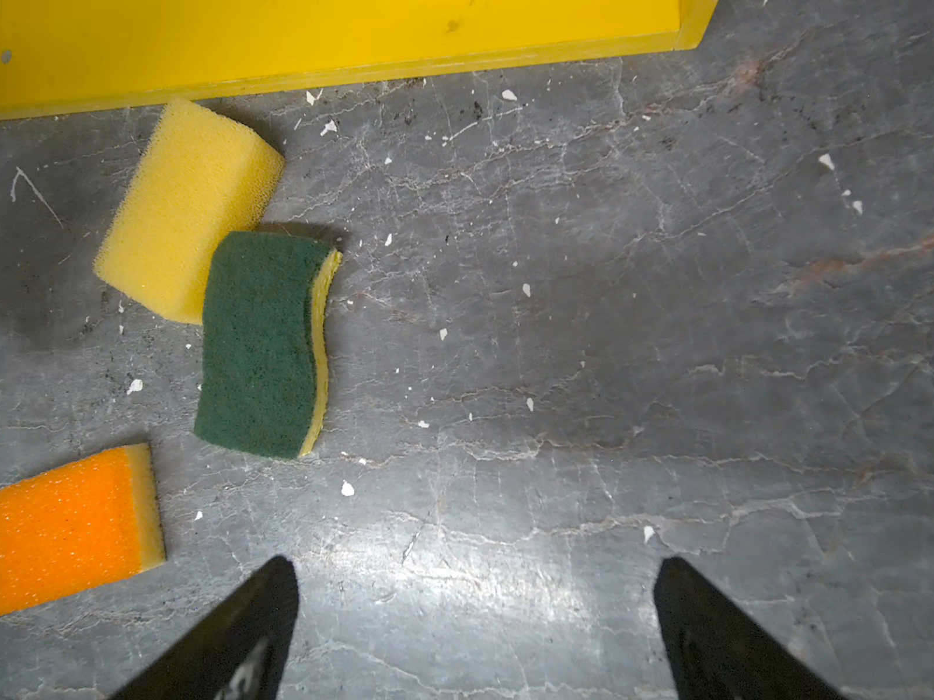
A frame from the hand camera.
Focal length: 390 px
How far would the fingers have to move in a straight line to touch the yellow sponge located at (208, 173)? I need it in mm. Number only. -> 252
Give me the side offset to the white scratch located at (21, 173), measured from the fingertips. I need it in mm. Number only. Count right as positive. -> -334
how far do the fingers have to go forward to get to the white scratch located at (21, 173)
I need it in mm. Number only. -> 258
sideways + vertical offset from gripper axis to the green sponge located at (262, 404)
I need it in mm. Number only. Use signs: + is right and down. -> [-110, 29]
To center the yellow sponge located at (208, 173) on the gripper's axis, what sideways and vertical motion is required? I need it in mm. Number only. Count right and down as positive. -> [-153, -71]
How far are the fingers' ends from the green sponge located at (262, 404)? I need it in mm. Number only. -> 160
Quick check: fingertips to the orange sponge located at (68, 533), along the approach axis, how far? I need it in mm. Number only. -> 100
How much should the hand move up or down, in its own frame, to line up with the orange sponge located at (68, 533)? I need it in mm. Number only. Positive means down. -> 105
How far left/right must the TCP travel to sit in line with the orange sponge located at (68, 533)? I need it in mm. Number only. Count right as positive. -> -236
